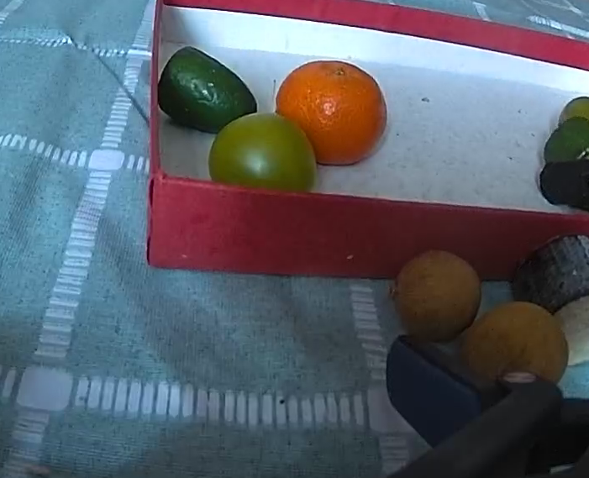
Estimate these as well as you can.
What's the distance between the spot at pixel [565, 148] and the spot at pixel [543, 246]?
a: 1.8 inches b: 3.6 inches c: 2.6 inches d: 5.1 inches
-> b
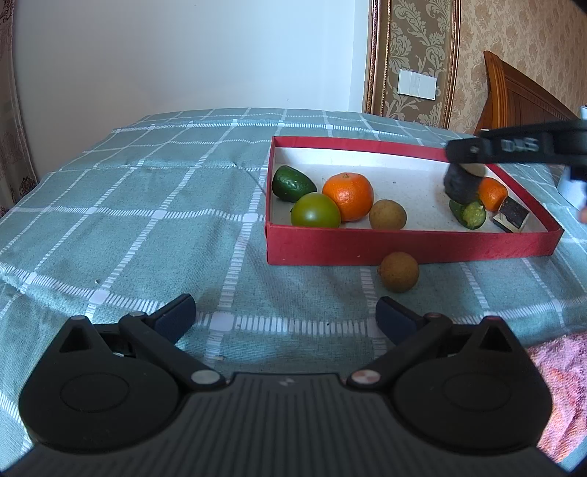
What's the distance between the spot at pixel [234, 9] and the spot at pixel [90, 109]?
a: 22.5 inches b: 36.5 inches
-> a
